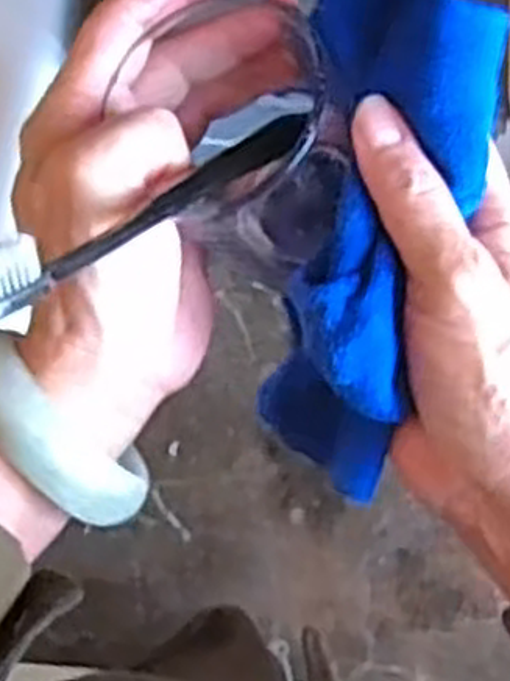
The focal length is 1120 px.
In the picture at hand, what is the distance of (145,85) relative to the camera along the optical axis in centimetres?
36.0

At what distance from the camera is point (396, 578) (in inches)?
23.56

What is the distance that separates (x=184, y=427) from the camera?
0.623m

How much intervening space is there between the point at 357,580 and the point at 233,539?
70 mm

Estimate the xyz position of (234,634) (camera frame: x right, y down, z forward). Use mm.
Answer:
(-7, 119, 465)

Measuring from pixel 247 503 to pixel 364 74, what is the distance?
330 mm

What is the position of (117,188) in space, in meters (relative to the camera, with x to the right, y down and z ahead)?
(-0.038, -0.042, 0.312)

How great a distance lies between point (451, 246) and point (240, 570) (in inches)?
13.17

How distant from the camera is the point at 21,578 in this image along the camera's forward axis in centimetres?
34.4

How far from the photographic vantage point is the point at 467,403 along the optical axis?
12.30 inches

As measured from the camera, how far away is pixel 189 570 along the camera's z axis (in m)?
0.608

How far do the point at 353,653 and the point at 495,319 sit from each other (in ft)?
1.073

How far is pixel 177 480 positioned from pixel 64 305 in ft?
1.018

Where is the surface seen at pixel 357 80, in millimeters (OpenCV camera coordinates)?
(31, -79, 334)

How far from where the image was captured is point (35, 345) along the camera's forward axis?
12.83 inches

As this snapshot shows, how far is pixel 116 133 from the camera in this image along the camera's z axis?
321mm

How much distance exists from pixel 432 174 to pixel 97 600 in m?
0.367

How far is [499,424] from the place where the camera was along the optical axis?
310 millimetres
